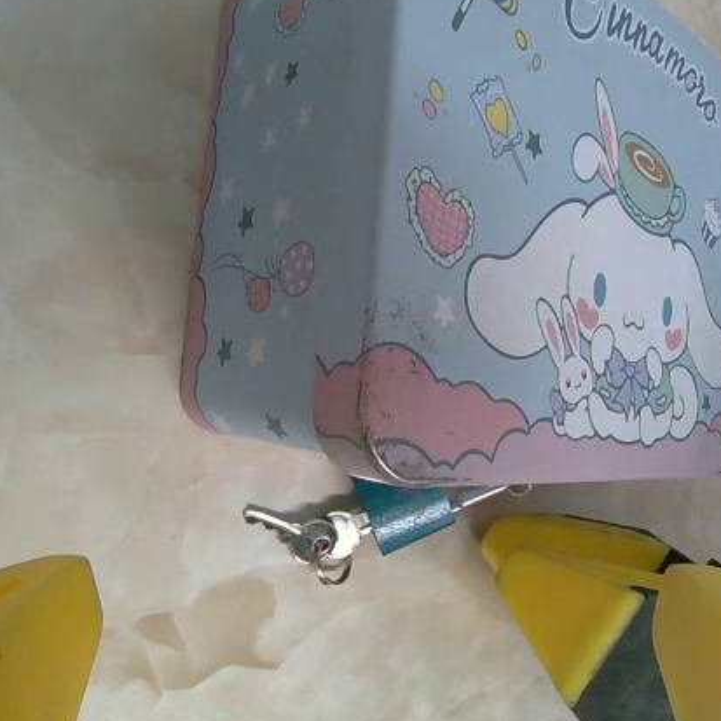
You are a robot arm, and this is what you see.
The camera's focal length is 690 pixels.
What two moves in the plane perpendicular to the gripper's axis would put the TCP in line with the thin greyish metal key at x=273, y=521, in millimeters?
29 mm left, then 56 mm down

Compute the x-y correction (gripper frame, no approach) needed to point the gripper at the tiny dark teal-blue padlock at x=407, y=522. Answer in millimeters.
9 mm right, then 67 mm down

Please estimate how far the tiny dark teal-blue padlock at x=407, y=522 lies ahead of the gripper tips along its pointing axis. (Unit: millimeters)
93 mm

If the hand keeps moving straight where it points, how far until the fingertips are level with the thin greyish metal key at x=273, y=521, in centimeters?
8.1 cm

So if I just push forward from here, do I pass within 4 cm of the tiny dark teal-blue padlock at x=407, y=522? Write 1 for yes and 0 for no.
0

